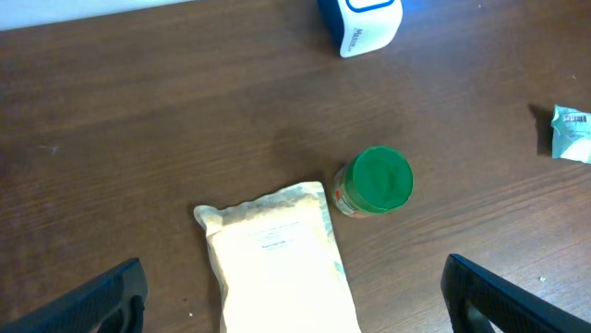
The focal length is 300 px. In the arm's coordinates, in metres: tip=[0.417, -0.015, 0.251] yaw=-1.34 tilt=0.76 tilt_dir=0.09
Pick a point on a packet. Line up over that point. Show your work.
Packet: at (273, 251)
Spot straight below the gripper: (265, 262)
Offset right in the picture ≈ 0.009 m
Offset up in the picture ≈ 0.011 m
Picture right, in the arm's axes = (cos(yaw), sin(yaw)) = (cos(-1.34), sin(-1.34)) = (0.229, -0.973)
Picture up, in the arm's axes = (-sin(yaw), cos(yaw)) = (0.973, 0.229)
Move = offset right × picture right + offset up × picture up = 0.009 × (0.229, -0.973) + 0.011 × (0.973, 0.229) = (0.013, -0.006) m
Goal = tip + move = (0.417, -0.015) + (0.013, -0.006) = (0.430, -0.021) m
Distance to move = √(0.013² + (-0.006)²) = 0.014 m
Lined up before the move (within 0.02 m)? 0.014 < 0.02, so yes
